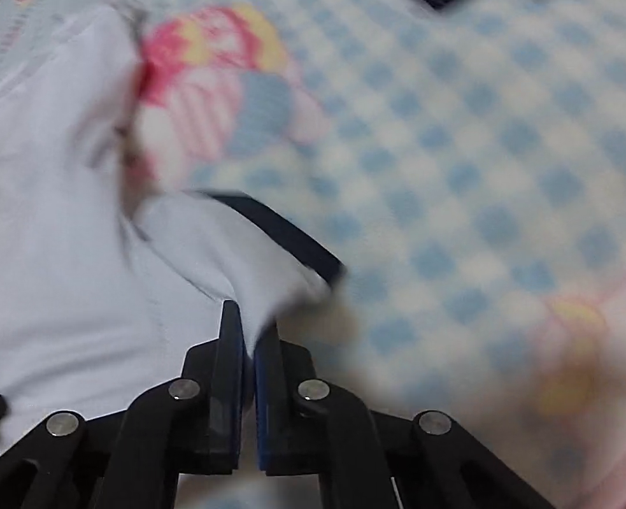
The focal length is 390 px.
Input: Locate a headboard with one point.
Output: not in the image
Input: Work out how far the blue-checked blanket at 469,153 is from the camera's viewpoint. Report lengths in centimeters.
Output: approximately 16.2cm
Input: How far does the spot at pixel 146,195 sit from the spot at pixel 78,202 in centimeters?
Output: approximately 4.0cm
Input: For the spot at pixel 481,253 and the spot at pixel 170,9, which is farther from the camera?
Output: the spot at pixel 170,9
Input: Any navy cuff in view? (yes/no)
Output: yes
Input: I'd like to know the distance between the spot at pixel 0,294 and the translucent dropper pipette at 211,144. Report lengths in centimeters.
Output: not found
